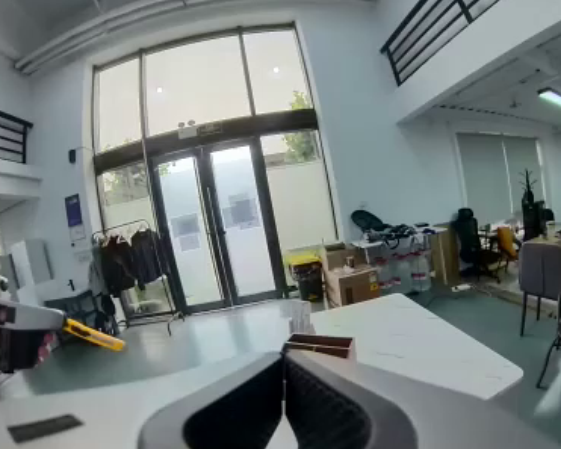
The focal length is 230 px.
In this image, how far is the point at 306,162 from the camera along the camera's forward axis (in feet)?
11.420

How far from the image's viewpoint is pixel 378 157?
320.4 cm

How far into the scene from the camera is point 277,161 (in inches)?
135.85

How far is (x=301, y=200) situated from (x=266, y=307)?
5.496ft

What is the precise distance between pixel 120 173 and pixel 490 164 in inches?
263.61

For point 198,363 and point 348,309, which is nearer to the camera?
point 348,309

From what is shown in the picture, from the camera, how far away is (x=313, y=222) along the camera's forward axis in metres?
3.465

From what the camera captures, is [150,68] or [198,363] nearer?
[198,363]

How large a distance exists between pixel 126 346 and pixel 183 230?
1832 mm

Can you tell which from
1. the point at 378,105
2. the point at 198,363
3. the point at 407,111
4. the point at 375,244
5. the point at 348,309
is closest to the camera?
the point at 348,309

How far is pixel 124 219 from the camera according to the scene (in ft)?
10.709

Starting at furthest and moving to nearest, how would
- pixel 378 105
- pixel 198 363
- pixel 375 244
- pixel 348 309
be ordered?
pixel 378 105
pixel 375 244
pixel 198 363
pixel 348 309

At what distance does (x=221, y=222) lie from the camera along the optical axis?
3377mm

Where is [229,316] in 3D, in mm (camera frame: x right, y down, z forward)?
(-736, 1295, 3044)

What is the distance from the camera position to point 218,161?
338.9 cm

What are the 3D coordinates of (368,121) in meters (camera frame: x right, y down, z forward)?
(1.302, -1.568, 3.194)

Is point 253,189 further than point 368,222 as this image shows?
Yes

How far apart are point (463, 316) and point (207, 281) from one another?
11.049 feet

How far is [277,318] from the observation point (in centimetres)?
276.0

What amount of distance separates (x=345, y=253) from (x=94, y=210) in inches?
147.77

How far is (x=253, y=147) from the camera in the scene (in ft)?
11.085

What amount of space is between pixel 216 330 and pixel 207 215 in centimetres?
164.5

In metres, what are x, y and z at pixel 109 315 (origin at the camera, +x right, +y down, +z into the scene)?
(-2.538, 1.288, 2.793)
